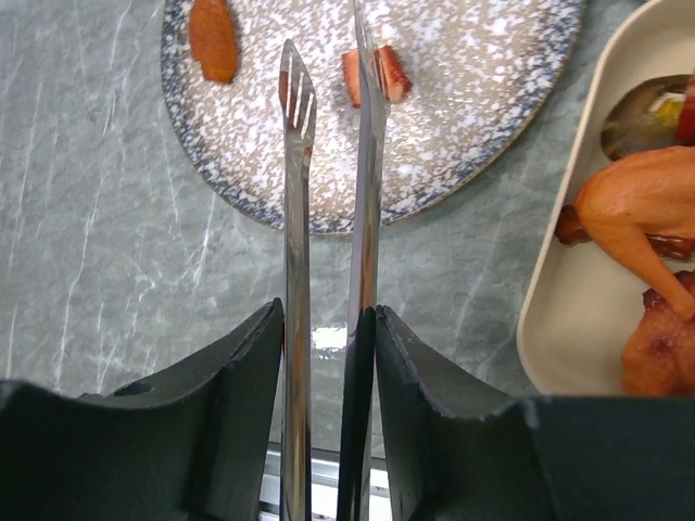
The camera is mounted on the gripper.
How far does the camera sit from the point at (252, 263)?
31.1 centimeters
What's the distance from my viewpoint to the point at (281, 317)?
13.9 centimeters
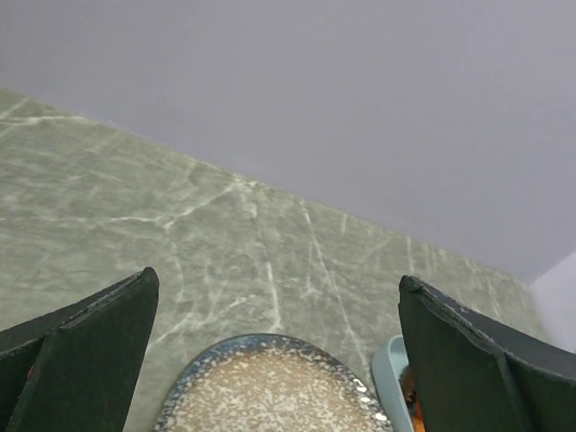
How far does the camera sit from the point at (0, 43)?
52.4 centimeters
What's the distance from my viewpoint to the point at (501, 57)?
58.7 centimeters
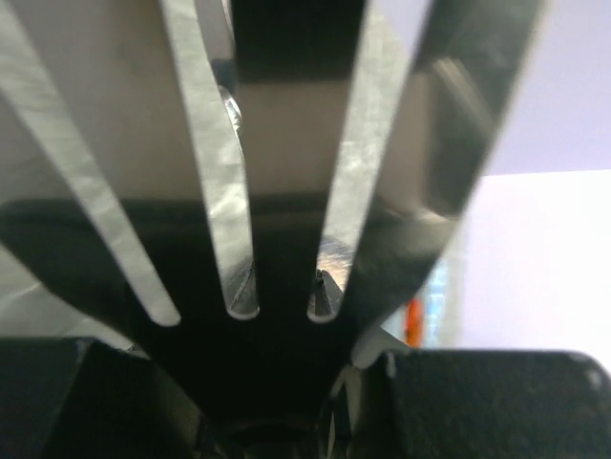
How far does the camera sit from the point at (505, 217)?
88.5 centimeters
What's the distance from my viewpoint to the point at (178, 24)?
22.1 centimeters
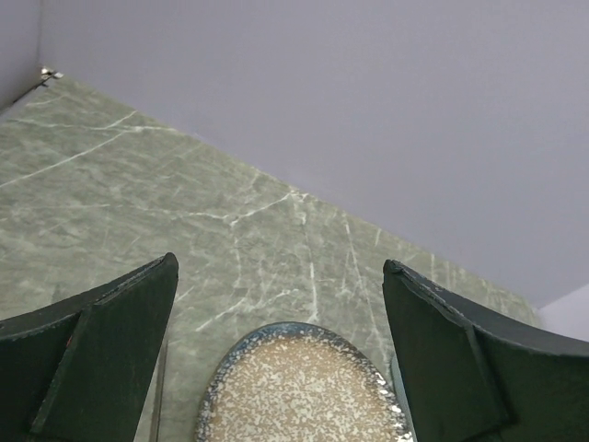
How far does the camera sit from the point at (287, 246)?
57.8 centimeters
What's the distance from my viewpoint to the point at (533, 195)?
68.2 centimeters
